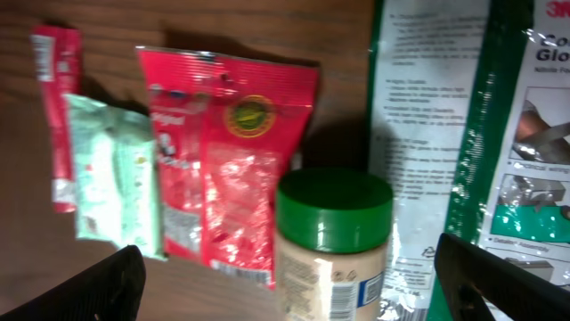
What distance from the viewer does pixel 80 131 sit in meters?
0.208

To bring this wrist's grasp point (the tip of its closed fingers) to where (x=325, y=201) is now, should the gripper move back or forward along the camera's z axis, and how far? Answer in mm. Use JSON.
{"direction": "forward", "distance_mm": 51}

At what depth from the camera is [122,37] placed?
0.205m

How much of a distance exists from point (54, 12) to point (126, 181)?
0.136 m

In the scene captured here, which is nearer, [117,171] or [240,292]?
[117,171]

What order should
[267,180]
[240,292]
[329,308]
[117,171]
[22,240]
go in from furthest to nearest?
[22,240] > [240,292] > [117,171] > [267,180] > [329,308]

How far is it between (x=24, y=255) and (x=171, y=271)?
179 mm

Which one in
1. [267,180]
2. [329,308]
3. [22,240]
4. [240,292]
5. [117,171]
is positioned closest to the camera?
[329,308]

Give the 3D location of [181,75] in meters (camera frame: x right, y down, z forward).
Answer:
(-0.064, -0.053, 0.182)

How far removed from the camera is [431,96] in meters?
0.159

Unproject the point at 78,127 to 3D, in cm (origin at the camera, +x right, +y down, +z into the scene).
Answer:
(-14.8, -2.3, 20.9)

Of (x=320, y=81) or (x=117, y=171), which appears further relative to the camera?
(x=117, y=171)

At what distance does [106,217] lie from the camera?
22.8 cm

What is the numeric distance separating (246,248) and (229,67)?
0.388 ft

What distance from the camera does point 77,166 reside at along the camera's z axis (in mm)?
216

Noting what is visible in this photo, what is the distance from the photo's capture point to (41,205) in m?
0.276

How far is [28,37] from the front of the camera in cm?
22.5

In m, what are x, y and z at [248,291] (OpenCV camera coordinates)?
(-0.029, 0.112, 0.245)

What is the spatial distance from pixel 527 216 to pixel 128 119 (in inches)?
10.29

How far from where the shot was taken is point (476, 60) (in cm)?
14.8

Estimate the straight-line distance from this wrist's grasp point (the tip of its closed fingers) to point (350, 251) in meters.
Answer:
0.058

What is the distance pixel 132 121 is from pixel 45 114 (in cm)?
9.8

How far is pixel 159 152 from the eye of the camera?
190 millimetres

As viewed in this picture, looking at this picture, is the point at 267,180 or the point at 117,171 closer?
the point at 267,180

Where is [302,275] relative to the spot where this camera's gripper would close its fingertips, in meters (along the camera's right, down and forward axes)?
(0.011, 0.025, 0.054)

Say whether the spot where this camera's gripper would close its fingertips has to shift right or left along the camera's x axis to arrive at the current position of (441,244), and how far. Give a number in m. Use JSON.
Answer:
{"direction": "right", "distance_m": 0.051}

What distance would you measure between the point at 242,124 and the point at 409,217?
118mm
